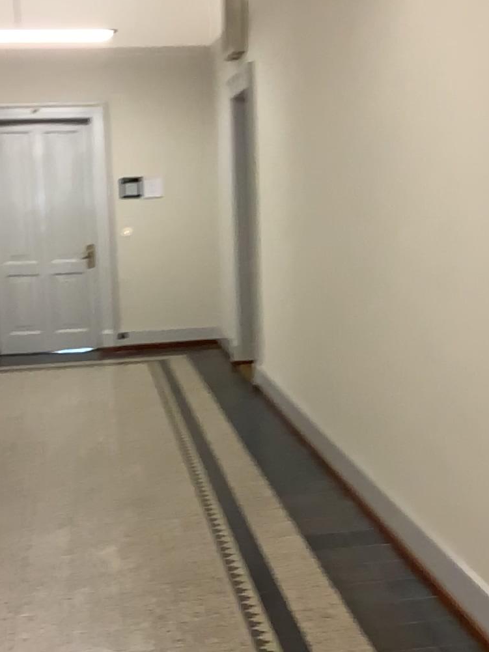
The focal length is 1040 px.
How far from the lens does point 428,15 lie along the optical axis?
382cm

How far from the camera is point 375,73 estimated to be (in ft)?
15.2

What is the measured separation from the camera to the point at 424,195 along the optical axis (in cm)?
400

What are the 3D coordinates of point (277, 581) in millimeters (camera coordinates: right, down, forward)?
(128, 985, 4059)

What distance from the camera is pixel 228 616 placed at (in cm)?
377

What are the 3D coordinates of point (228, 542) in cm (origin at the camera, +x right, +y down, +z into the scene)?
(-7, 93, 453)

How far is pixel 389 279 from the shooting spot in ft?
14.8

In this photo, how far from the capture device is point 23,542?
459 centimetres

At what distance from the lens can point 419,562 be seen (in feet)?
13.6

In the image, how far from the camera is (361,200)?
16.3 feet

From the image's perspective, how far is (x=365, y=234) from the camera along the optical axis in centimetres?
490
